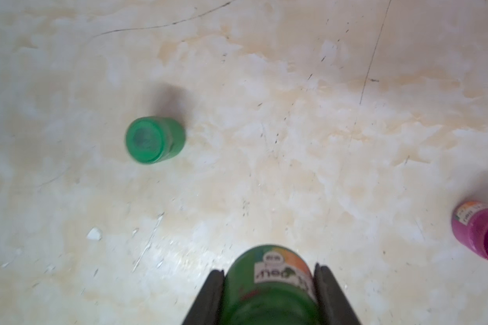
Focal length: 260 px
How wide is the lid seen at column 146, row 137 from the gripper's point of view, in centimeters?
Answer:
3.1 cm.
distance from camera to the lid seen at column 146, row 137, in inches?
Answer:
7.6 in.
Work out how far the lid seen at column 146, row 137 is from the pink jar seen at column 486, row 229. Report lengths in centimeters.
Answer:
23.9 cm.
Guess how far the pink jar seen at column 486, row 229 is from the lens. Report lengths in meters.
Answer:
0.172 m.
